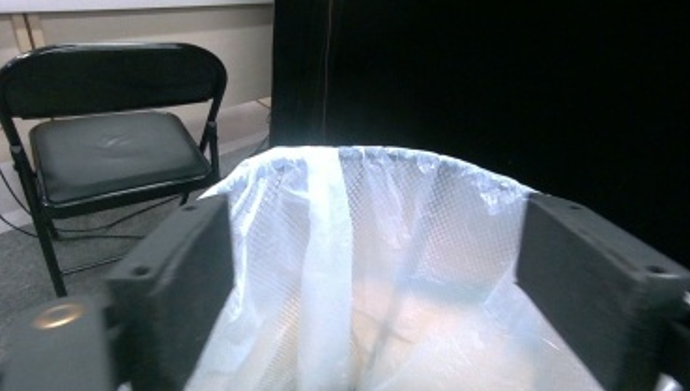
Q: I want to know how far the white liner bag at (361, 277) is from the camera.
A. 114 millimeters B. 177 millimeters C. 275 millimeters
A: C. 275 millimeters
Q: For this image, is the spot at (328, 253) less than 590 millimeters away from the camera?
A. No B. Yes
A: B. Yes
Q: Which of the spot at (438, 188) and the spot at (171, 141) is at the greater distance from the camera?
A. the spot at (171, 141) B. the spot at (438, 188)
A: A. the spot at (171, 141)
Q: Which would the camera see as farther away: the spot at (178, 23) or the spot at (2, 249)?
A. the spot at (2, 249) B. the spot at (178, 23)
A: B. the spot at (178, 23)
Q: Say how far the spot at (178, 23) is from the white liner bag at (361, 277).
A. 12470 millimeters B. 1587 millimeters C. 6273 millimeters D. 3155 millimeters
A: B. 1587 millimeters
